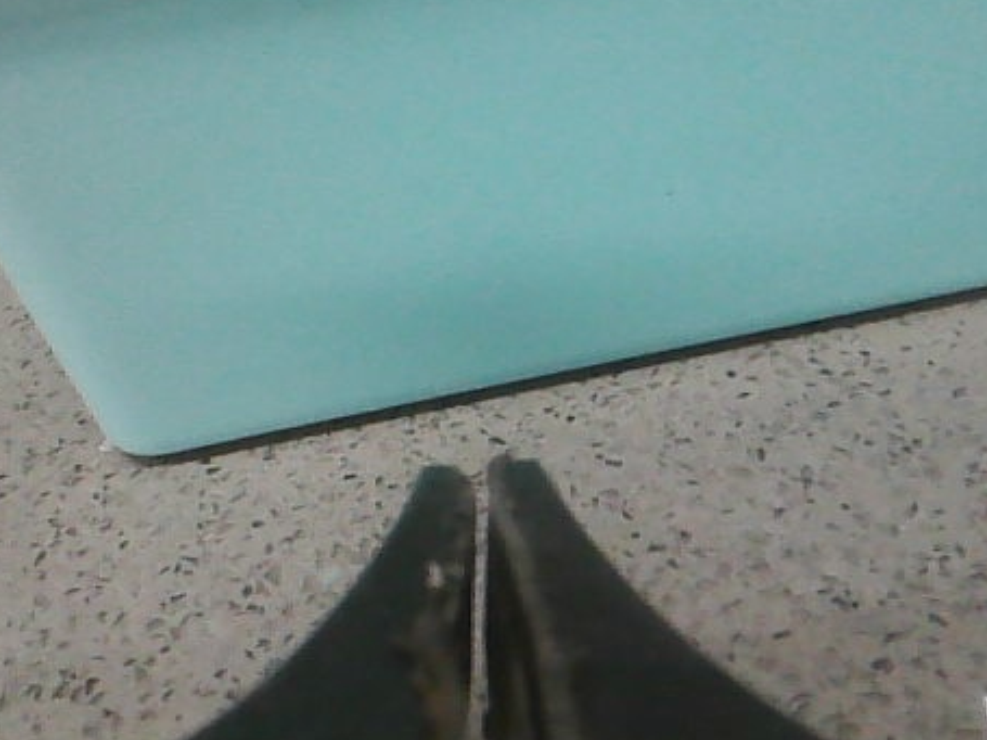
**Question:** I'm trying to aim at the large pale turquoise-blue plastic box @ 493,137 — tell me the sideways and up/down shift.
**Answer:** 0.5 cm right and 3.6 cm up

**Question:** Along the approach vector, what's the offset from the TCP to the large pale turquoise-blue plastic box @ 493,137?
**Answer:** 6.2 cm

